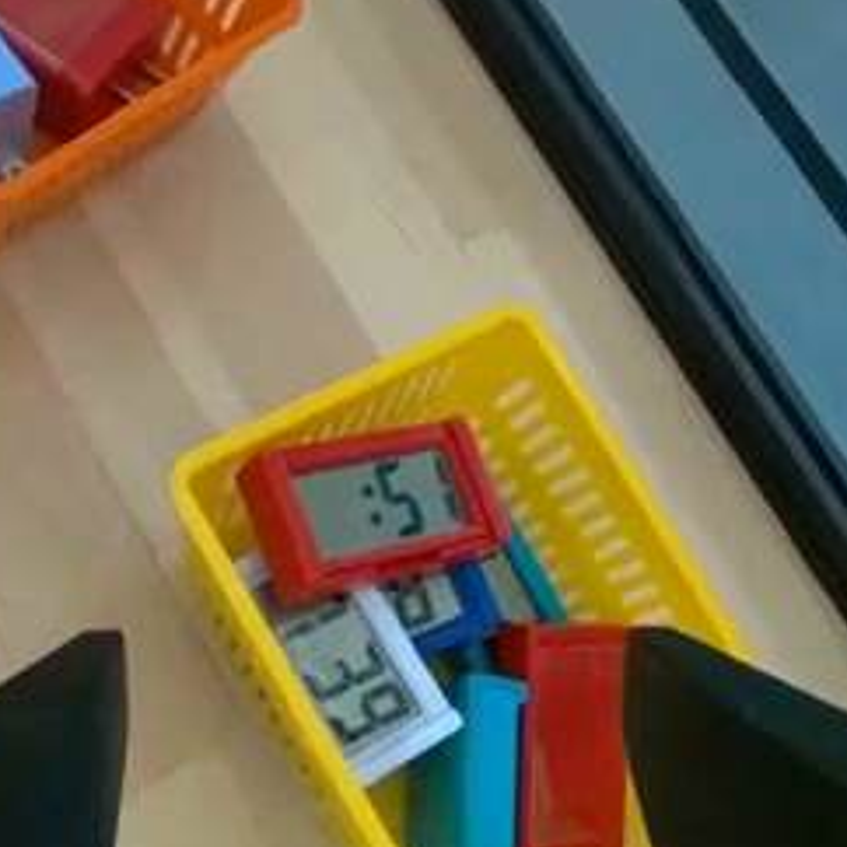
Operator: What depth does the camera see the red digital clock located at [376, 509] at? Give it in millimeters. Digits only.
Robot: 275
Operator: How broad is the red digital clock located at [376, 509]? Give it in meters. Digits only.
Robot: 0.034
